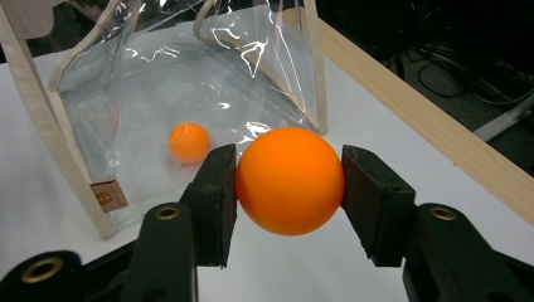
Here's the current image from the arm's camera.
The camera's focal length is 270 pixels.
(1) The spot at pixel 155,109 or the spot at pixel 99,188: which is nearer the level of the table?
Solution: spot at pixel 155,109
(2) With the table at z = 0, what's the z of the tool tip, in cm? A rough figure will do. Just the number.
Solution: 15
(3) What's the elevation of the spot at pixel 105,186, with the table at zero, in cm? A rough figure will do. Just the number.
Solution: 5
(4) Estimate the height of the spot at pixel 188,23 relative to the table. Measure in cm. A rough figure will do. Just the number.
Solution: 3
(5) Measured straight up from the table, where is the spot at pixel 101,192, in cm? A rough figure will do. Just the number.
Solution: 5
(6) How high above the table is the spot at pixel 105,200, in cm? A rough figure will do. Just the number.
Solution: 4
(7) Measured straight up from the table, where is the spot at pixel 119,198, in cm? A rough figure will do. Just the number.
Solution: 4
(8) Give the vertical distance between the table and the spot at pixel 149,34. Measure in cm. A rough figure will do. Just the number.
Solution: 2
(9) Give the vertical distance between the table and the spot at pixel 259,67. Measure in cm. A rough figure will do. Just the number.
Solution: 0
